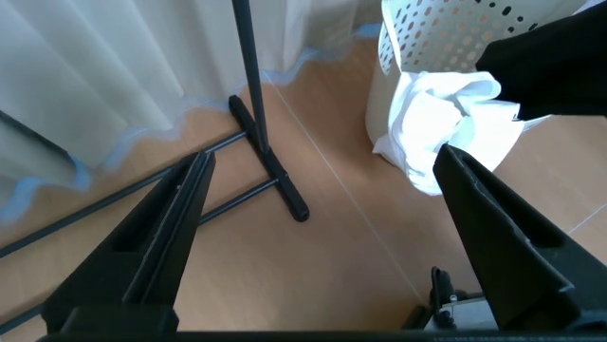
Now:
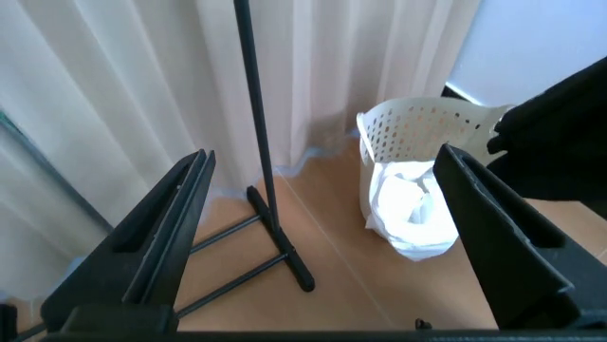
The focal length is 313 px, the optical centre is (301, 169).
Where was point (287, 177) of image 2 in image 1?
[279, 84]
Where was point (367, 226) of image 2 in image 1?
[375, 150]
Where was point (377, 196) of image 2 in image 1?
[402, 118]
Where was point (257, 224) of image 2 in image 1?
[242, 142]
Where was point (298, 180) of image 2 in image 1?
[291, 89]
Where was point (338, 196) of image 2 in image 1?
[339, 110]
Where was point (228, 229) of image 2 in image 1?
[207, 147]
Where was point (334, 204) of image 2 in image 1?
[334, 121]
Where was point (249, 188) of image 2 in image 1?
[232, 98]
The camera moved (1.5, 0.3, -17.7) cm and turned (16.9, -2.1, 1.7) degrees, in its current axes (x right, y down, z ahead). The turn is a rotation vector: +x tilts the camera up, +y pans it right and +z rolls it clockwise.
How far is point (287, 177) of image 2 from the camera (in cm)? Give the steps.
Match in image 1: (279, 84)
Lens distortion: small
Without the rotation = (279, 84) rotated by (-16.9, 2.1, -1.7) degrees = (290, 179)
Disparity in x = 290 − 287 = 3 px, too small to triangulate
Estimated depth ≈ 115.7 cm
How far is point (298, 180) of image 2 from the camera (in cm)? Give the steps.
Match in image 1: (291, 89)
Lens distortion: small
Without the rotation = (291, 89) rotated by (-16.9, 2.1, -1.7) degrees = (302, 183)
Disparity in x = 302 − 298 = 4 px, too small to triangulate
Estimated depth ≈ 114.8 cm
